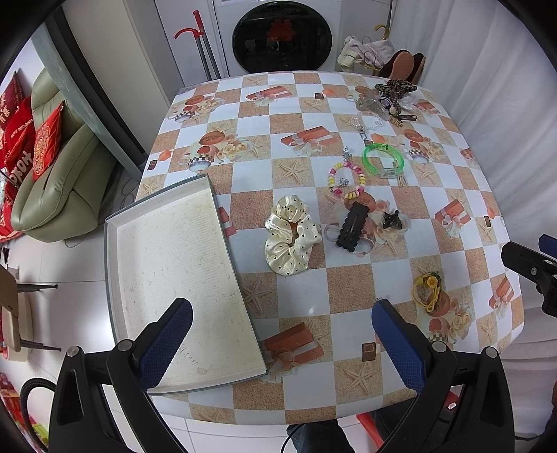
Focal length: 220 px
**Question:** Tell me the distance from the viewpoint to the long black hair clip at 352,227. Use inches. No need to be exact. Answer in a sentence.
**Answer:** Measured from the camera, the long black hair clip at 352,227 is 12 in away.

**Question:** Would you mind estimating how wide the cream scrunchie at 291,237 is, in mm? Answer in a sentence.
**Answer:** The estimated width of the cream scrunchie at 291,237 is 70 mm.

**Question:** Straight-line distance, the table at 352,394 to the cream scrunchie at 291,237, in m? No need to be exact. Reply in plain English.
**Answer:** Straight-line distance, the table at 352,394 to the cream scrunchie at 291,237: 0.23 m.

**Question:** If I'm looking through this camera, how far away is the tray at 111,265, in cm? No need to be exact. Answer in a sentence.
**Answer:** Relative to the camera, the tray at 111,265 sits at a depth of 27 cm.

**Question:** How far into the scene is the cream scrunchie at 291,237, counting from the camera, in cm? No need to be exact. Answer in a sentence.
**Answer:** Measured from the camera, the cream scrunchie at 291,237 is 28 cm away.

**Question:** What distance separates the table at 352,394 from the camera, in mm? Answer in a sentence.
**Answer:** The table at 352,394 lies at roughly 215 mm from the camera.

